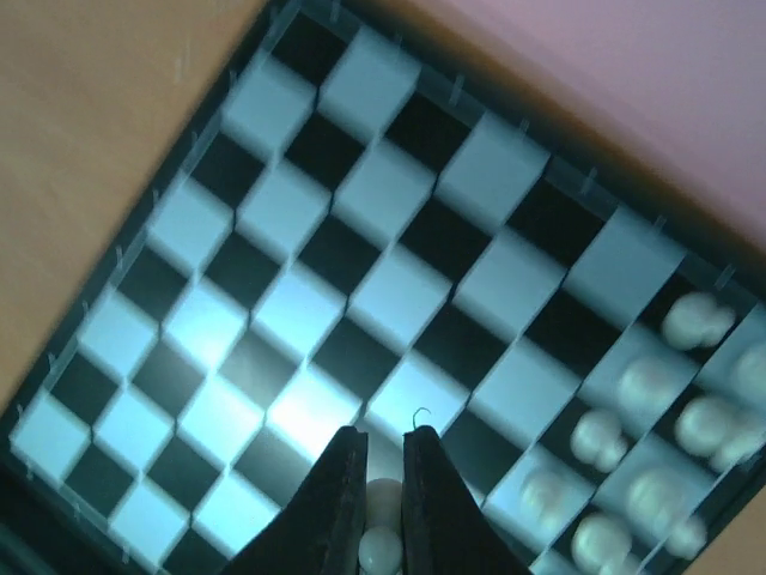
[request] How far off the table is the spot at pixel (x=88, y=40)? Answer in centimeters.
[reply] 0.0
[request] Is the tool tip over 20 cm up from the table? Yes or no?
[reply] no
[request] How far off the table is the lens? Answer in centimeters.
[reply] 20.9
